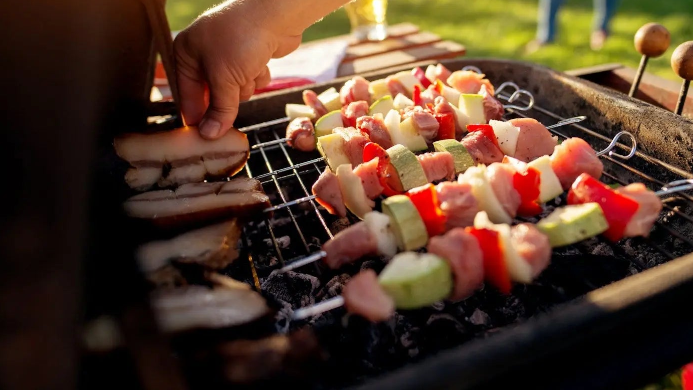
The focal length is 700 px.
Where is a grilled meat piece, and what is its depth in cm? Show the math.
Pixel: (197, 202)
Endpoints: (126, 212), (266, 196)
Apparent size = √((266 − 126)² + (212 − 196)²) = 141 px
Real size ≈ 11.5 cm
Distance from the camera = focal length × real size / apparent size = 700 × 11.5 / 141 = 57.1 cm
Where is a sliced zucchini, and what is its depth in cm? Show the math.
Pixel: (416, 279)
Endpoints: (379, 281), (453, 277)
Apparent size = √((453 − 379)² + (281 − 277)²) = 74 px
Real size ≈ 5.0 cm
Distance from the camera = focal length × real size / apparent size = 700 × 5.0 / 74 = 47.3 cm
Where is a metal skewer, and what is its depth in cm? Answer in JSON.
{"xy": [339, 301], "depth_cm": 48.1}
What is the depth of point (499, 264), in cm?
49.6
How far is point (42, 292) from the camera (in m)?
0.30
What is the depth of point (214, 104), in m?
0.65
